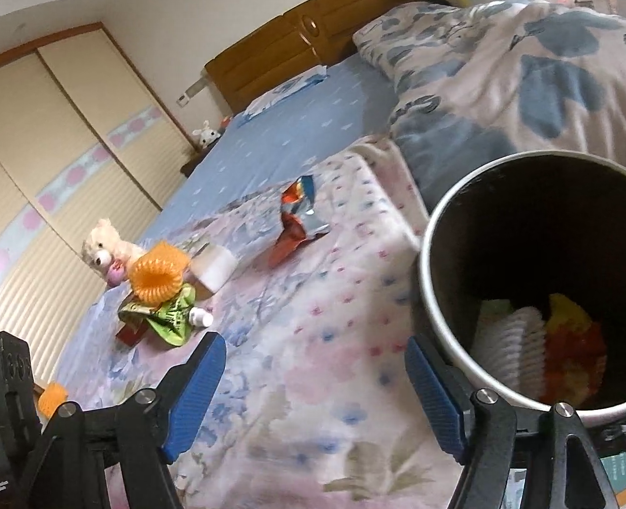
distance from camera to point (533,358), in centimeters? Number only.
17.0

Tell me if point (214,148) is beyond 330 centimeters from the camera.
no

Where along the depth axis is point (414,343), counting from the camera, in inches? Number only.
4.0

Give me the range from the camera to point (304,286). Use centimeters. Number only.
24.8

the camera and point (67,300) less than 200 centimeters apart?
yes

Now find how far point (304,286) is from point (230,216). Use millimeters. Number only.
280

